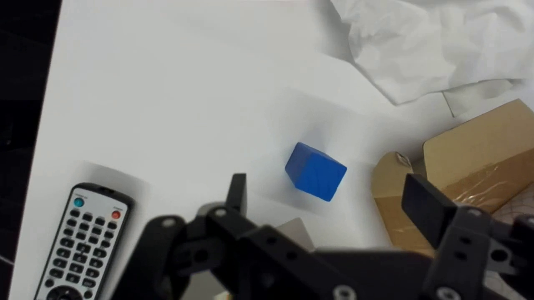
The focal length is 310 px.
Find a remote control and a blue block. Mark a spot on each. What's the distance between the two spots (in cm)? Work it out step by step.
Remote control: at (83, 250), depth ≈ 24.9 cm
Blue block: at (320, 174), depth ≈ 22.0 cm
Offset across the image ≈ 19.8 cm
Depth offset = 24.9 − 22.0 = 2.9 cm
Total distance = √(offset across the image² + depth offset²) = √(19.8² + 2.9²) = 20.0 cm
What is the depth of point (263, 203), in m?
0.28
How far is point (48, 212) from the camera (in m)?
0.27
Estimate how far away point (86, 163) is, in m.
0.26
